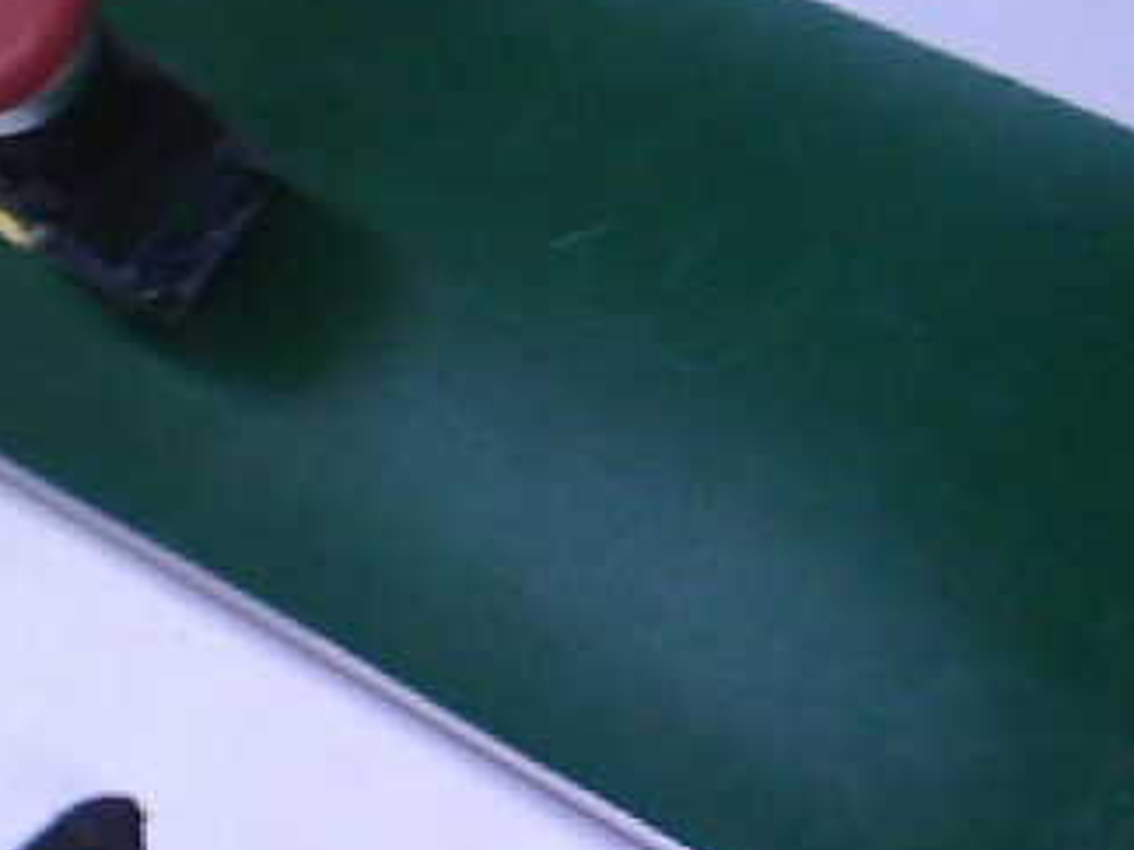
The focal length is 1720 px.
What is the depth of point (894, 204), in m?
0.300
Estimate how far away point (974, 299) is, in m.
0.293
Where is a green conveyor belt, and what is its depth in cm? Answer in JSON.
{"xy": [866, 456], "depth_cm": 28.6}
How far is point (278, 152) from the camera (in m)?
0.319
